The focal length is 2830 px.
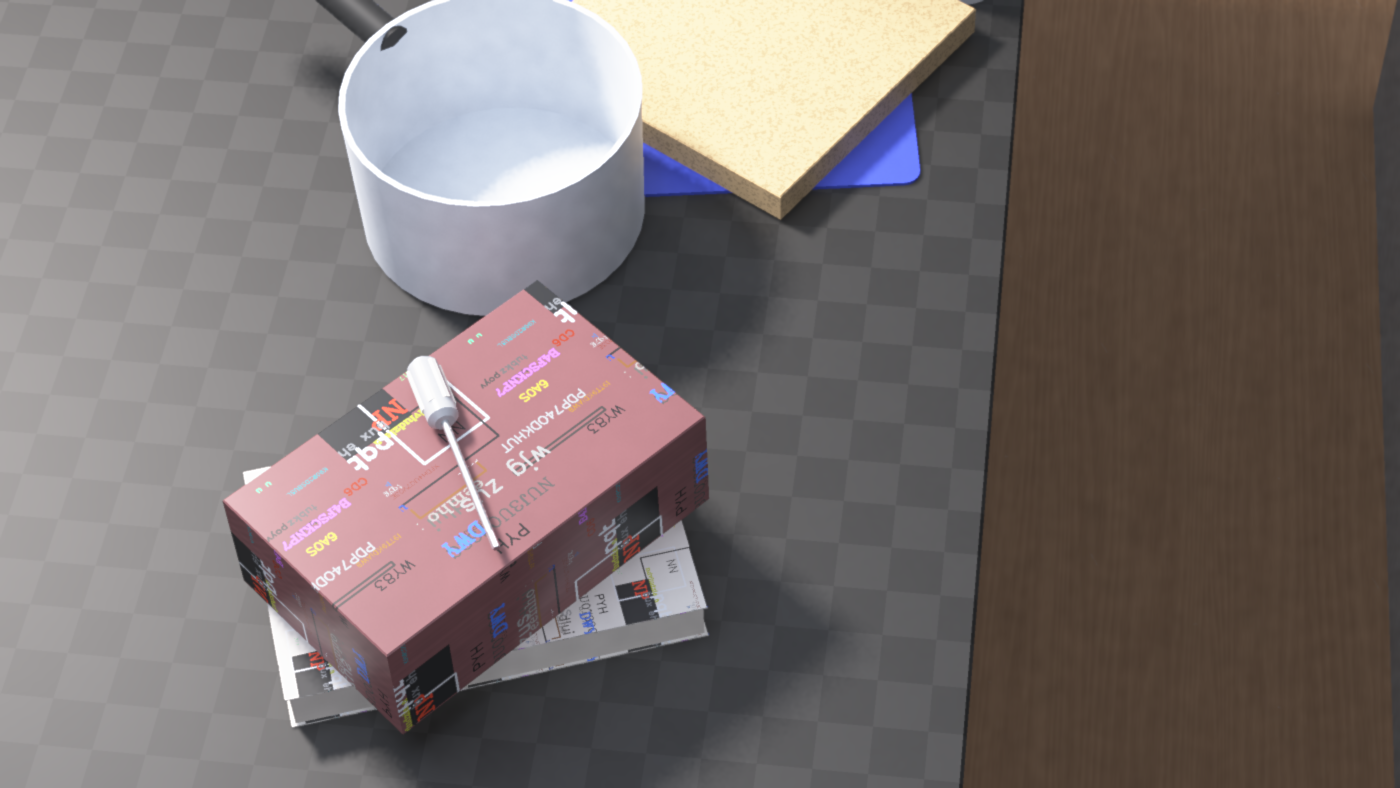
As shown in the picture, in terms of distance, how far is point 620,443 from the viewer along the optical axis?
142.7 cm

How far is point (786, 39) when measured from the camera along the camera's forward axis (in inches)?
67.42

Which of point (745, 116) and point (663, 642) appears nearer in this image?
point (663, 642)

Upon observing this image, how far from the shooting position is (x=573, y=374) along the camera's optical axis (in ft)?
4.78

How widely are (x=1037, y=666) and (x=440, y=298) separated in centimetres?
83.6

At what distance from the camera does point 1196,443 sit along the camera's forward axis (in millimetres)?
2412

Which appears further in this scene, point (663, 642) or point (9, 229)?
point (9, 229)

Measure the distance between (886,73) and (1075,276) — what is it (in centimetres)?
87.6

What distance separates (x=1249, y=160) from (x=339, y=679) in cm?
142.2

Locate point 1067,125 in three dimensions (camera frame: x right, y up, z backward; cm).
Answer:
(34.5, 25.2, -265.2)

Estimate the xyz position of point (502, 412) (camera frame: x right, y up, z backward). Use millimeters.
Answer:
(-101, -9, -1442)

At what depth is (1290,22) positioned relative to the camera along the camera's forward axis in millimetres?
2730

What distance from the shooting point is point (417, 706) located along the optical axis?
1.40m

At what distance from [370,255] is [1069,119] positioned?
116.2cm

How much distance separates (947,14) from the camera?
172.2cm

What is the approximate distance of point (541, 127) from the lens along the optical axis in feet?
5.56

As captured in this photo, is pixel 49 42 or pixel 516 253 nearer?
pixel 516 253
